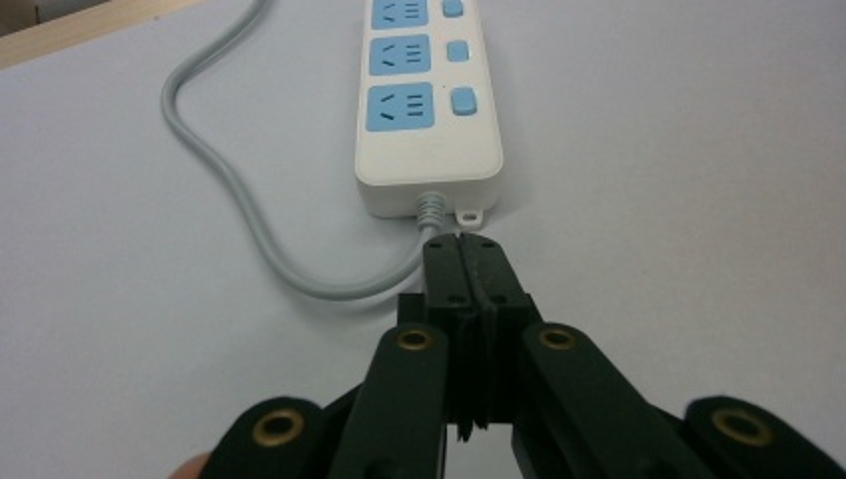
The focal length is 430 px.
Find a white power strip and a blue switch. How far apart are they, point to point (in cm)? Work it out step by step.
White power strip: at (427, 144), depth ≈ 20.8 cm
Blue switch: at (461, 94), depth ≈ 22.2 cm
Gap in the image plane ≈ 3.4 cm
Depth gap = 22.2 - 20.8 = 1.4 cm
Distance = √(gap in the image plane² + depth gap²) = √(3.4² + 1.4²) = 3.7 cm
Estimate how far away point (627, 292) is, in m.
0.193
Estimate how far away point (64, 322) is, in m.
0.204
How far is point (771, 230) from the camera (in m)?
0.205
